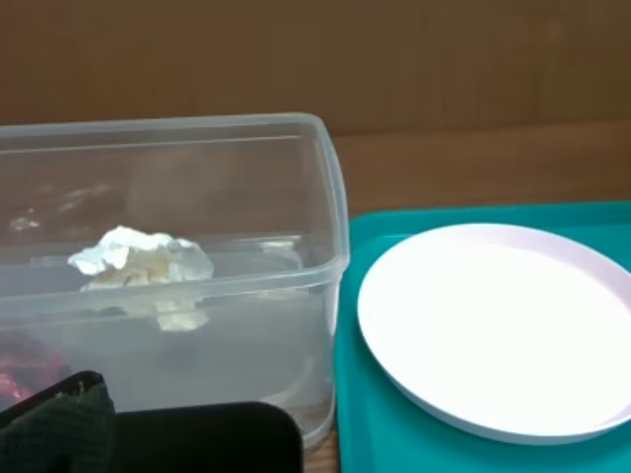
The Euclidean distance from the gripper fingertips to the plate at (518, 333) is 10 in.
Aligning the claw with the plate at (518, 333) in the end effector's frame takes 3 in right and 6 in down.
